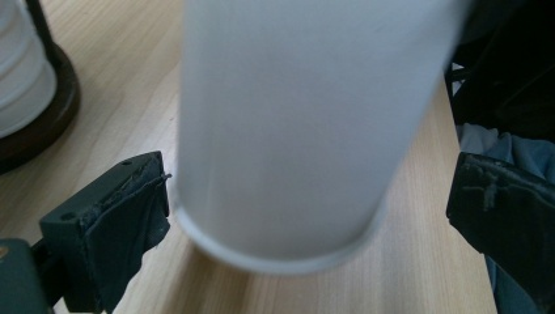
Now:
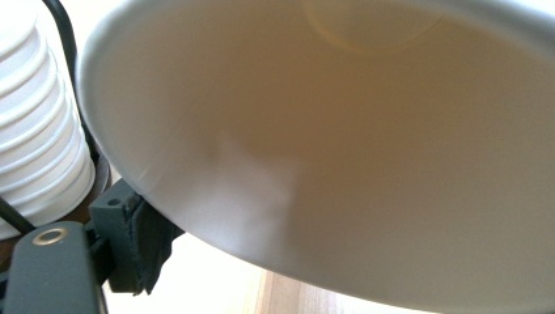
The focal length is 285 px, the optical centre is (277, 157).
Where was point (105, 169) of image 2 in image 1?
[71, 79]
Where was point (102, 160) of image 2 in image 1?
[67, 68]
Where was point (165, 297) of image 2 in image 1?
hidden
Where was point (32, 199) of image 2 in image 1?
out of view
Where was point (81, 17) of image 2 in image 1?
out of view
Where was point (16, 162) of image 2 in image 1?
out of view
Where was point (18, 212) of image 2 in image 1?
out of view
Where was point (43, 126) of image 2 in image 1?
out of view
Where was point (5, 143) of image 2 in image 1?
out of view
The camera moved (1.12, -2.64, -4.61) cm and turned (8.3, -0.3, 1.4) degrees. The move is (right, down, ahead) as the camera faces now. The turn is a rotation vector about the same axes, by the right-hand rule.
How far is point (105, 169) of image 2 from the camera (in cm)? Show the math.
Match in image 1: (71, 79)
Lens distortion: small
With the camera's turn undone = (71, 79) rotated by (-8.3, 0.3, -1.4) degrees = (77, 127)
Disparity in y = 127 - 169 = -42 px
Pixels from centre = 127 - 157 = -30 px
Depth = (focal length · move down - pixels from centre · move ahead) / disparity = (285 · (-2.64) - (-30) · (-4.61)) / (-42) = (-752.4 - 138.3) / (-42) = -890.7 / (-42) = 21.2 cm
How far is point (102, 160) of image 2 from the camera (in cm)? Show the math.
Match in image 1: (67, 68)
Lens distortion: small
With the camera's turn undone = (67, 68) rotated by (-8.3, 0.3, -1.4) degrees = (74, 117)
Disparity in y = 117 - 160 = -43 px
Pixels from centre = 117 - 157 = -40 px
Depth = (focal length · move down - pixels from centre · move ahead) / disparity = (285 · (-2.64) - (-40) · (-4.61)) / (-43) = (-752.4 - 184.4) / (-43) = -936.8 / (-43) = 21.8 cm
